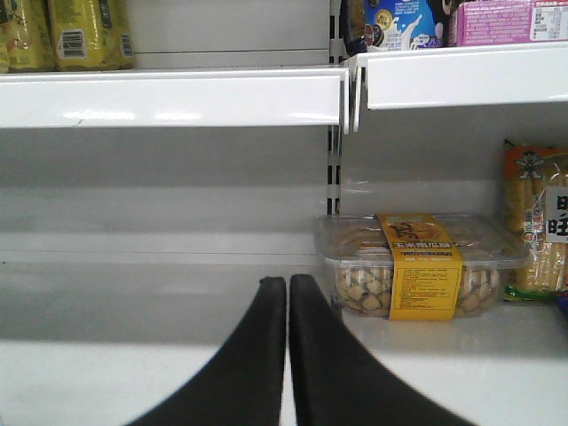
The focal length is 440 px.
(1) Along the tool's pointing axis, how far past the tip is the yellow label (cm)? Leave out the unit.
Solution: 32
(2) does the tool need to go right to center on the yellow label
True or false?
Solution: True.
